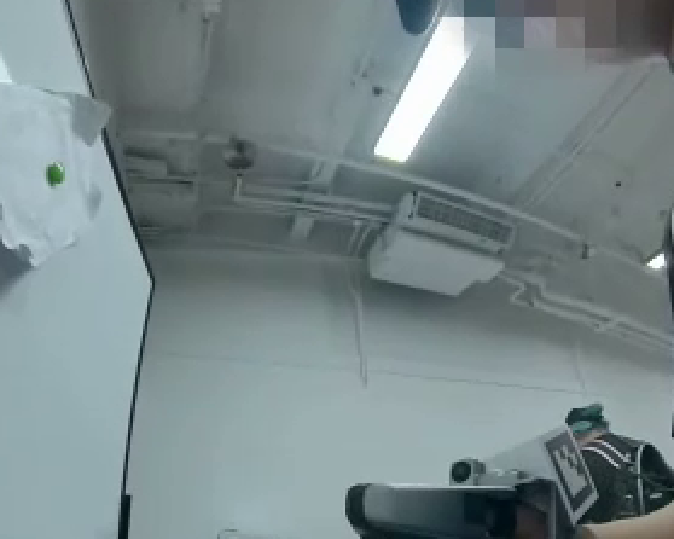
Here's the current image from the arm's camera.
the depth at the spot at x=35, y=95? Measure in meters. A rough figure will do. From where the picture was taken, the spot at x=35, y=95 is about 0.3 metres away.
Which is the more distant of the spot at x=170, y=487 and the spot at x=409, y=184? Of the pair the spot at x=170, y=487 and the spot at x=409, y=184, the one farther out is the spot at x=409, y=184.
Determine the additional camera distance of the spot at x=380, y=250 over the spot at x=240, y=182. Measure in meters. A rough figure will do. The front-to-back separation from the spot at x=240, y=182 back to the spot at x=380, y=250 is 0.5 metres.
How much distance lies between the spot at x=170, y=487 and the spot at x=295, y=196, point to point? Measure in meters. A rough figure will do. Going straight from the spot at x=170, y=487 to the spot at x=295, y=196 covers 2.0 metres.
Depth of the spot at x=295, y=196 from the viewer? Measure in meters. A rough figure will do. In this image, the depth of the spot at x=295, y=196 is roughly 2.6 metres.
Could you check if the spot at x=455, y=395 is closer to the camera than 2 metres? No
